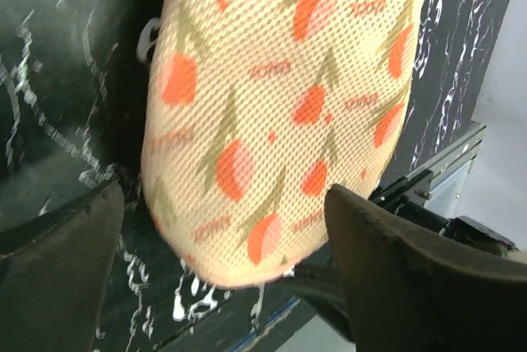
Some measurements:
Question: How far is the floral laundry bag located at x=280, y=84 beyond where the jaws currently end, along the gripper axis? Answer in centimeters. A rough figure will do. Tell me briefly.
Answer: Close to 4 cm.

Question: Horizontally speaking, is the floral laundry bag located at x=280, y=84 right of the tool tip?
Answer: yes

